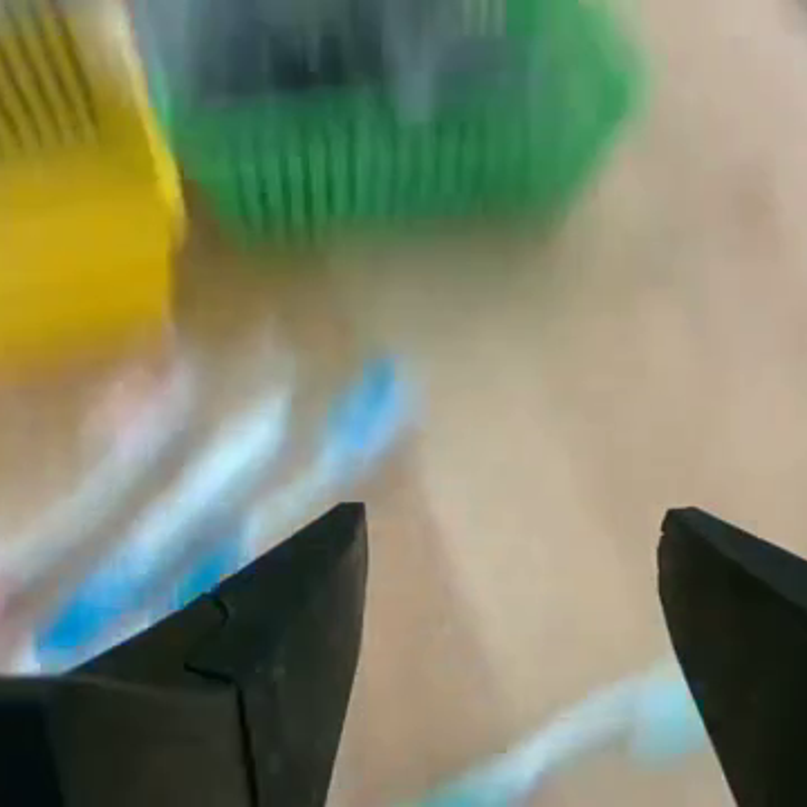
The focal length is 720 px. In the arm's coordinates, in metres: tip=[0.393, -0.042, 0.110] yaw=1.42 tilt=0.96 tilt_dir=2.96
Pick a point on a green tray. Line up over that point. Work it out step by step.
Green tray: pixel (308, 167)
Spot straight below the gripper: (458, 694)
Offset right in the image ≈ -0.049 m
Offset up in the image ≈ 0.134 m
Image right, in the arm's axes = (cos(yaw), sin(yaw)) = (cos(1.42), sin(1.42)) = (0.150, 0.989)
Image up, in the arm's axes = (-sin(yaw), cos(yaw)) = (-0.989, 0.150)
Move = offset right × image right + offset up × image up = -0.049 × (0.150, 0.989) + 0.134 × (-0.989, 0.150) = (-0.140, -0.028) m
New position = tip + move = (0.393, -0.042) + (-0.140, -0.028) = (0.253, -0.070) m
Distance to move = √((-0.140)² + (-0.028)²) = 0.143 m
Lined up to begin with (within 0.02 m)? 0.143 ≥ 0.02, so no
